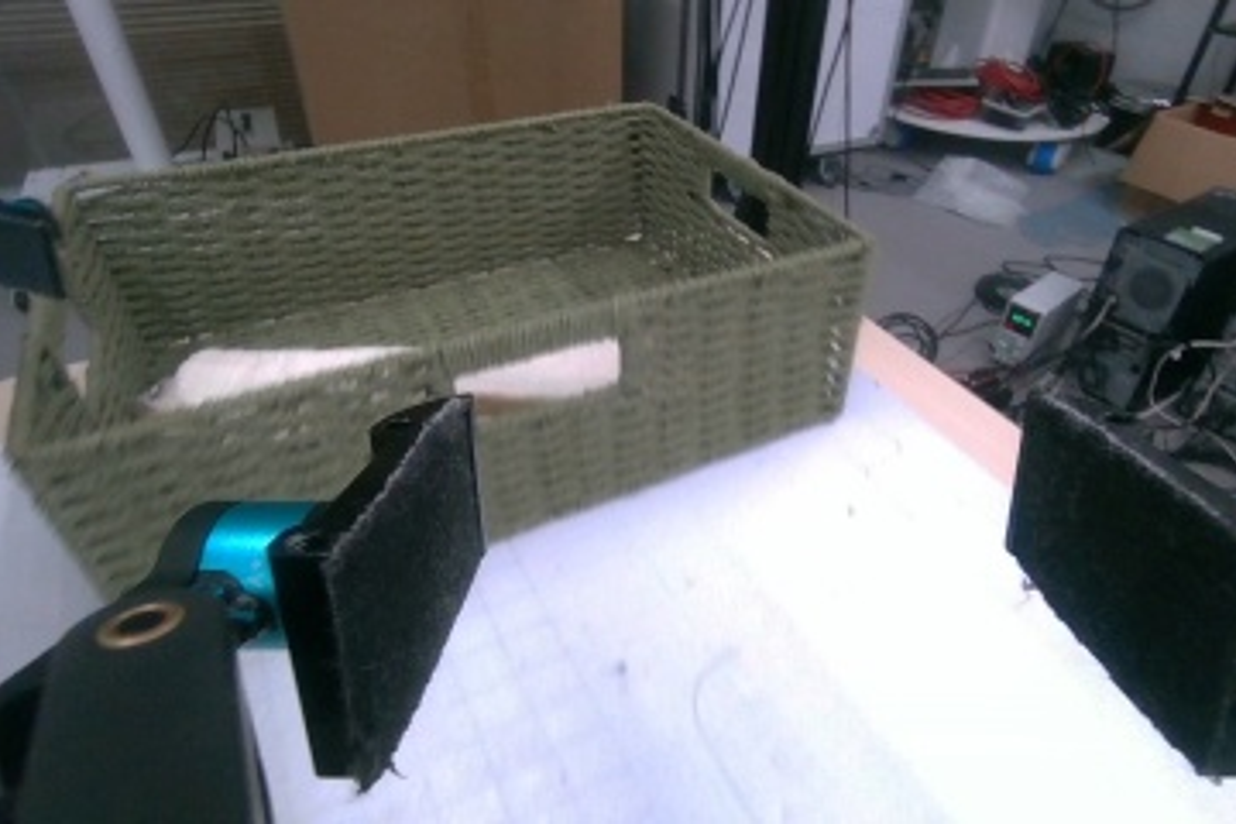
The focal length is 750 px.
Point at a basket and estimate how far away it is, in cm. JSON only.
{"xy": [664, 324], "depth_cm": 36.0}
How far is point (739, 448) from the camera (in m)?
0.438
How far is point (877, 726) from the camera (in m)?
0.312
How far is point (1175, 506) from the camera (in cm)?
7.3
